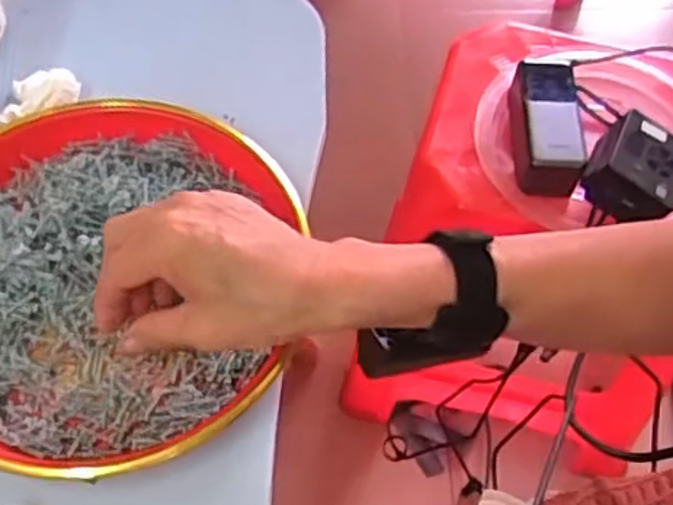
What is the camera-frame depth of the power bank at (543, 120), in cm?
78.0
